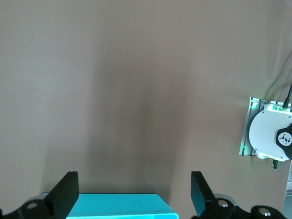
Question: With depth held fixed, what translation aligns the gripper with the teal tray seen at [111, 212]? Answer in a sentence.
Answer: Go 6.7 centimetres to the left and 19.8 centimetres down.

